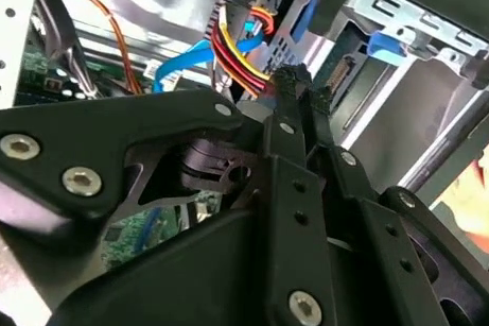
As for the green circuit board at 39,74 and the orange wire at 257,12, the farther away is the green circuit board.
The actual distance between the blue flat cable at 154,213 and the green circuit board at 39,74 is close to 6.8 inches.
